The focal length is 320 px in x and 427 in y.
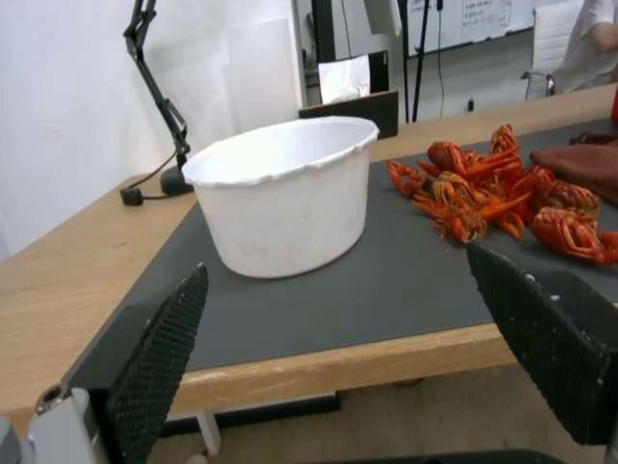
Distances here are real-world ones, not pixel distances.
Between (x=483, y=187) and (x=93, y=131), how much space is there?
903 mm

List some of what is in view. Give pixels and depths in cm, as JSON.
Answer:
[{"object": "white round container", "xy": [287, 194], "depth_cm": 30.7}]

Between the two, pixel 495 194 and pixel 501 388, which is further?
pixel 501 388

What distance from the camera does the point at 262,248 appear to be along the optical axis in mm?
339

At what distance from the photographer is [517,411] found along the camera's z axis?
103.1 centimetres

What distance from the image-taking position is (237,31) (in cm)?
77.5

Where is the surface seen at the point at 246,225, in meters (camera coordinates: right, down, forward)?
(-0.065, -0.005, 0.328)

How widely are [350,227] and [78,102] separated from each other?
797 mm

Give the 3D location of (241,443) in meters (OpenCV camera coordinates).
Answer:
(-0.220, 0.522, 1.035)

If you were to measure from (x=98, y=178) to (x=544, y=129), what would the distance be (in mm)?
1084

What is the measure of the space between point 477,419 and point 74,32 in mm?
1397

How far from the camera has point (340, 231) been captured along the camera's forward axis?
0.356 metres

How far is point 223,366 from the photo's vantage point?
0.269 metres

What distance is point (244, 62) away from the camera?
2.627 ft

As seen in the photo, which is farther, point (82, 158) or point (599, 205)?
point (82, 158)

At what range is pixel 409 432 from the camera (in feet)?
3.319

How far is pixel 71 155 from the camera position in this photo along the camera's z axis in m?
0.835

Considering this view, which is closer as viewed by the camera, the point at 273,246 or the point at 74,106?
the point at 273,246
